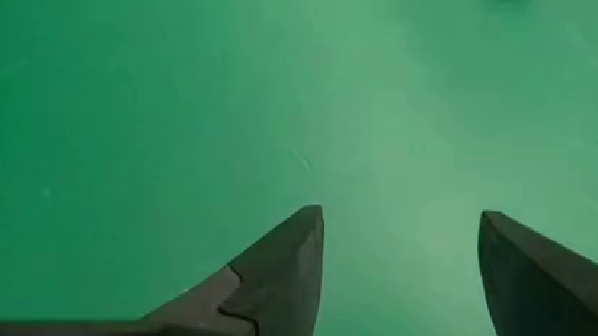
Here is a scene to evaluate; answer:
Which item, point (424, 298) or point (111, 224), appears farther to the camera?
point (111, 224)

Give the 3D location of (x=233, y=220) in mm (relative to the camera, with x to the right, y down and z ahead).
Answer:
(-33, 27, 257)

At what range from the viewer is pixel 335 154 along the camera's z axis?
25.9cm

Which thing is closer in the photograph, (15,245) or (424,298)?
(424,298)

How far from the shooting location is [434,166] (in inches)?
9.72

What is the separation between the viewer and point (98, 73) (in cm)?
30.4

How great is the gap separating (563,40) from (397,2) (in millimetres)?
103

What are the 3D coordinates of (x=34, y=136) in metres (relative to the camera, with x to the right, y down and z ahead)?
(-0.154, -0.019, 0.297)

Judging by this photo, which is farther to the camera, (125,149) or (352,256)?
(125,149)

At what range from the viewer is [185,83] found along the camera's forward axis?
291mm

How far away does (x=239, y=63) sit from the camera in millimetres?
290

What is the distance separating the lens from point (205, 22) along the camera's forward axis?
0.998ft

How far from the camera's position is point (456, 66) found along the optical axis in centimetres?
26.4

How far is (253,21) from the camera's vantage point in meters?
0.298

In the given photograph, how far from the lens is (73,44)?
12.41 inches

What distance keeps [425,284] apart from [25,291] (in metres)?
0.205

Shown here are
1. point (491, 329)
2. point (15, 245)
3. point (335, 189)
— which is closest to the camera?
point (491, 329)

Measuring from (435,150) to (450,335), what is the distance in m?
0.094

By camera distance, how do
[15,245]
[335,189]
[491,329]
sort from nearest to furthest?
[491,329]
[335,189]
[15,245]

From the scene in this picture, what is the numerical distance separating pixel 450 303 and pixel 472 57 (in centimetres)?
14.0

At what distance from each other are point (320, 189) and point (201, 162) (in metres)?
0.070

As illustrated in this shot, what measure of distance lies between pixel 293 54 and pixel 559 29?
0.161 m

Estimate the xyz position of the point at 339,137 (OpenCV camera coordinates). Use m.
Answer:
(0.023, -0.017, 0.262)
